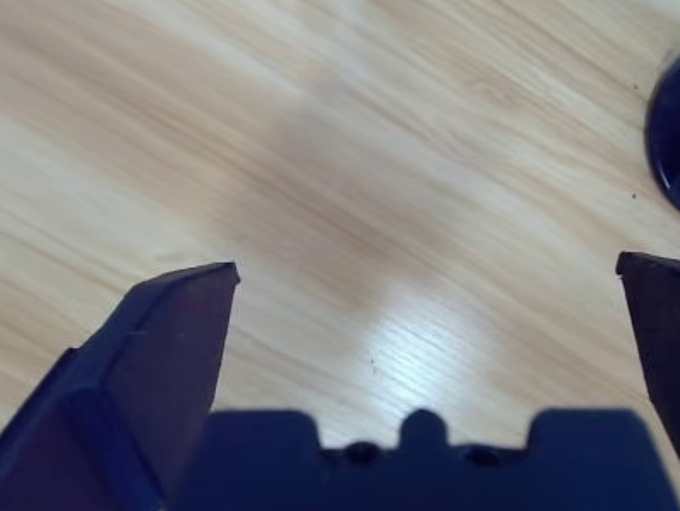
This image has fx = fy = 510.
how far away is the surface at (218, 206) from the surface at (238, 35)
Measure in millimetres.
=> Approximately 88 millimetres.
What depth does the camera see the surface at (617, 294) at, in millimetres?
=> Approximately 270 millimetres.
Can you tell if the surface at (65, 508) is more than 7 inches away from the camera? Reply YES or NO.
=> NO.
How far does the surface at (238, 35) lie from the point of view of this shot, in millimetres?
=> Approximately 280 millimetres.
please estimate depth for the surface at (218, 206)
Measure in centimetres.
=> Approximately 28.0 centimetres.
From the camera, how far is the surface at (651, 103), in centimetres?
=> Approximately 27.0 centimetres.
